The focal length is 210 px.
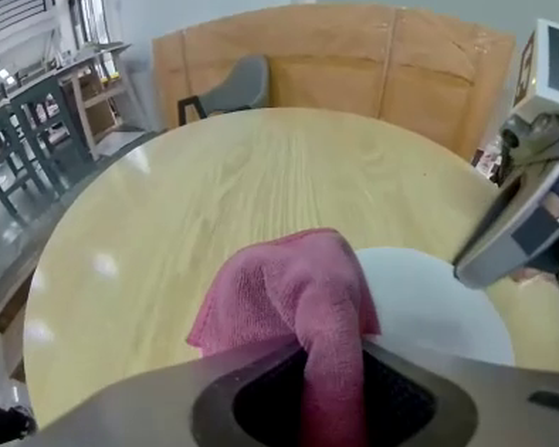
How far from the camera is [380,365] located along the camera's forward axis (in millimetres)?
65

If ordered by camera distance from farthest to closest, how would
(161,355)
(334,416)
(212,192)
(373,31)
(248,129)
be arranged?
(373,31) → (248,129) → (212,192) → (161,355) → (334,416)

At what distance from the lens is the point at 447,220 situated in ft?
0.595

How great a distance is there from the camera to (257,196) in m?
0.226

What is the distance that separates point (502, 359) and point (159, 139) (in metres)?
0.510

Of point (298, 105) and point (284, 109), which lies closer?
point (284, 109)

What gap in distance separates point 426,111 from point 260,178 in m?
0.737

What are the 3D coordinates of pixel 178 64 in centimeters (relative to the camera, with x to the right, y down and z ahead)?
(-70.9, -103.4, 122.1)

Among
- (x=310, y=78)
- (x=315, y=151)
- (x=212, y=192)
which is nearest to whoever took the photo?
(x=212, y=192)

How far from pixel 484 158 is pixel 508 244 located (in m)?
0.938

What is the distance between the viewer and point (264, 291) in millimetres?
102

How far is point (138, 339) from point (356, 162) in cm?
28.9

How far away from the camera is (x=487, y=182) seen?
0.221 m

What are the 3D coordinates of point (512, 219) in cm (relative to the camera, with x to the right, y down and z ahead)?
(12.9, -0.4, 7.7)

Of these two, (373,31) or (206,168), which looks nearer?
(206,168)

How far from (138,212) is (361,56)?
860 mm

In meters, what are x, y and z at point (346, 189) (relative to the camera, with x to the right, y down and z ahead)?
(0.073, -0.038, 0.225)

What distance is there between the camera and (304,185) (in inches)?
9.23

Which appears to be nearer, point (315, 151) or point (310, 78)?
point (315, 151)

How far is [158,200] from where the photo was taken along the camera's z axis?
0.233 metres

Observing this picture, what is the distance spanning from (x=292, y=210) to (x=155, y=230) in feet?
0.443

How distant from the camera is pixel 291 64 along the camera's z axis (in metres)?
0.820

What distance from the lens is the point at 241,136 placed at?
0.331 meters
